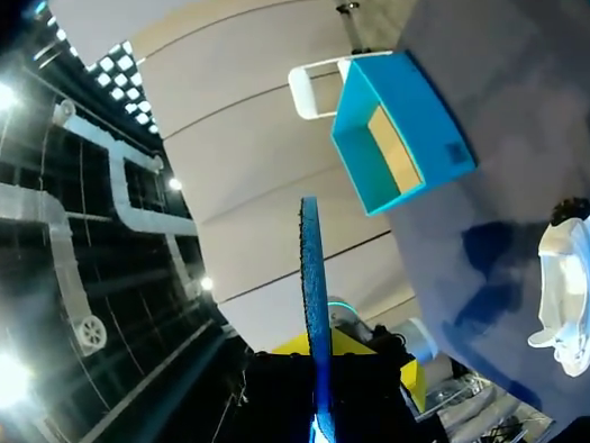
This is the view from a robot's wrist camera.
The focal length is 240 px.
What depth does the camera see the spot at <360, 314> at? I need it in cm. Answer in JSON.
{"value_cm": 189.2}
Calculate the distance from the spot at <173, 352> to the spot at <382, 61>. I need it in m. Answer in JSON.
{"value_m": 6.099}
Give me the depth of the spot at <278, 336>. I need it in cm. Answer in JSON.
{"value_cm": 183.9}
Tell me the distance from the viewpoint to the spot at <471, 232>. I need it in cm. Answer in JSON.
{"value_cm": 43.3}
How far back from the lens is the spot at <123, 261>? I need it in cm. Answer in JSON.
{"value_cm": 404.8}
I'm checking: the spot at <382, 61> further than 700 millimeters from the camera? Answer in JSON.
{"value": false}
